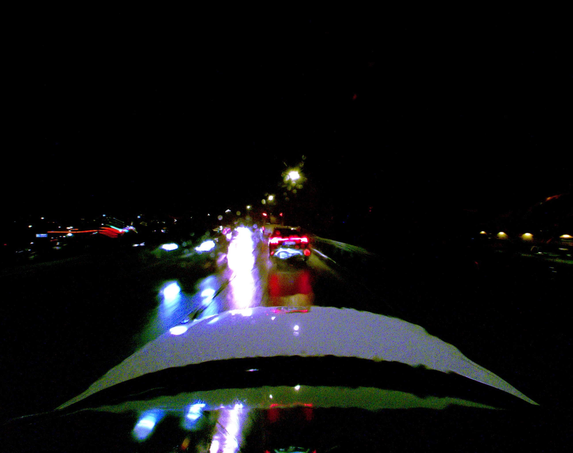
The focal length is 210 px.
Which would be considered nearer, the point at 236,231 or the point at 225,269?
the point at 225,269

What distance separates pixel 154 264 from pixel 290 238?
5758 millimetres

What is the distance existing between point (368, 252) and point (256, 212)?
53.3 m

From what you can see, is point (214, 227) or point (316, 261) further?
point (214, 227)

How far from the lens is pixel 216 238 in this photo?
9293 millimetres

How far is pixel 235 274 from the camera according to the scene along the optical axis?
695cm

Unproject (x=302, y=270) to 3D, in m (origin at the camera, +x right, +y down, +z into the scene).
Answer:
(0.42, 1.60, 7.75)

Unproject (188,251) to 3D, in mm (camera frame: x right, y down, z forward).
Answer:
(-3951, 992, 8290)

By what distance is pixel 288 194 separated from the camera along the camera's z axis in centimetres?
4313

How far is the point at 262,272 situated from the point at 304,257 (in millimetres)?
1807

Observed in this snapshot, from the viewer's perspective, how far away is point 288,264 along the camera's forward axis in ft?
26.5

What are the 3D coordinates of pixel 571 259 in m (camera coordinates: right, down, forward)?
(5.56, 0.67, 4.25)

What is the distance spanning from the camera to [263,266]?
8111mm

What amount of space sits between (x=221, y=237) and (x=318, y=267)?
173 inches

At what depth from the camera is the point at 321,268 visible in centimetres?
730

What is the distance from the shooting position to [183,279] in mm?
8470

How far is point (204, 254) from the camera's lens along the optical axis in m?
8.77

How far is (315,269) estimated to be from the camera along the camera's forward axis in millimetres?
7687

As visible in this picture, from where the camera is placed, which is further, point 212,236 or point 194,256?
point 212,236

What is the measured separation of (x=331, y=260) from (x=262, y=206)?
5164cm

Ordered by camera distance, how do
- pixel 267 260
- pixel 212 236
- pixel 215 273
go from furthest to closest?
pixel 212 236
pixel 267 260
pixel 215 273

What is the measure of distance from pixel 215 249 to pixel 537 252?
9.72 m

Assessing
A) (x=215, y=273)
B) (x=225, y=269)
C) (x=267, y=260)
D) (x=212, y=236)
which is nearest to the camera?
(x=215, y=273)
